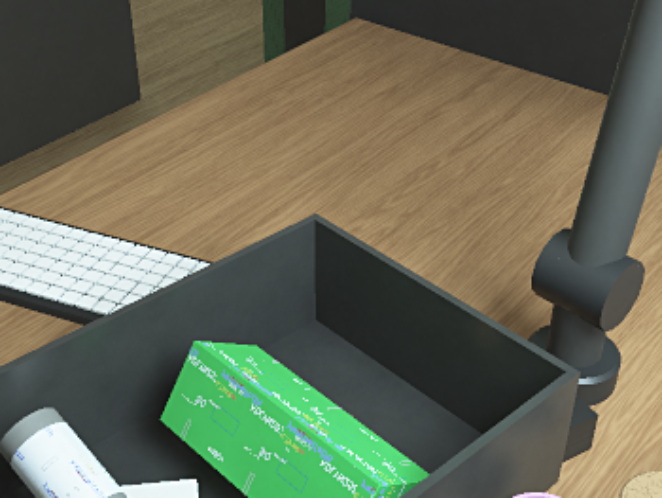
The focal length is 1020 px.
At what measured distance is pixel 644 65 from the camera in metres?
0.762

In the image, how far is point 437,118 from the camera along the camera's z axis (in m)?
1.359

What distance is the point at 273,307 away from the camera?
0.946 metres

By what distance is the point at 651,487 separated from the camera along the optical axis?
683 mm

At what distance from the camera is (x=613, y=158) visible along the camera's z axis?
0.796 metres

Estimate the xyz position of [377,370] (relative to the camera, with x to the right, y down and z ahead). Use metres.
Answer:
(0.043, 0.113, 0.938)

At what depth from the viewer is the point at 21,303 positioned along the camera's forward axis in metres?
1.012

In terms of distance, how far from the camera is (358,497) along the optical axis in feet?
2.290

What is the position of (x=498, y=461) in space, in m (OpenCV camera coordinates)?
(0.121, 0.153, 0.726)

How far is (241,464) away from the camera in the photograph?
768mm

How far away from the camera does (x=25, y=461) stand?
2.380 feet
